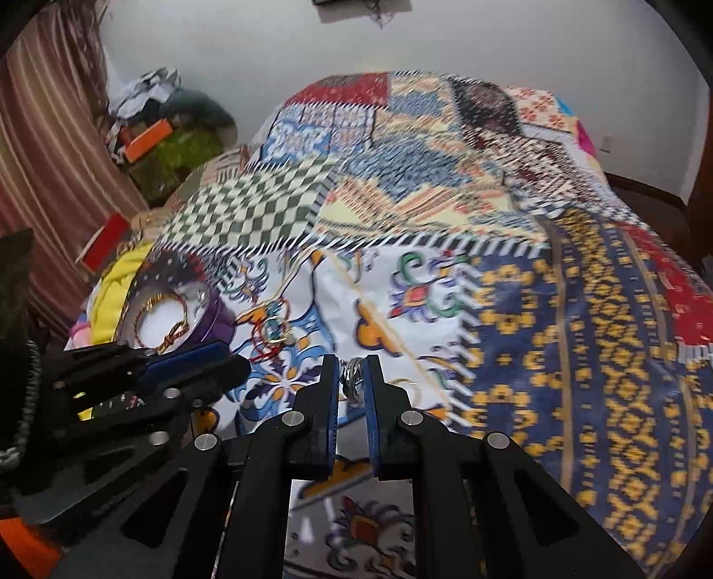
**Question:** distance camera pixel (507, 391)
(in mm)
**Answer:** 133 millimeters

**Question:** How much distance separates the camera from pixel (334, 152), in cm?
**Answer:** 47 centimeters

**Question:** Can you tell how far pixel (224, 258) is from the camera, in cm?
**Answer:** 24 centimeters

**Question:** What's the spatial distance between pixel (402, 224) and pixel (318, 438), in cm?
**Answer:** 16 centimeters

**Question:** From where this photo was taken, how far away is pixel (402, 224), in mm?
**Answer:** 191 millimeters

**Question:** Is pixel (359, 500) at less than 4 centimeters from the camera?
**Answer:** no

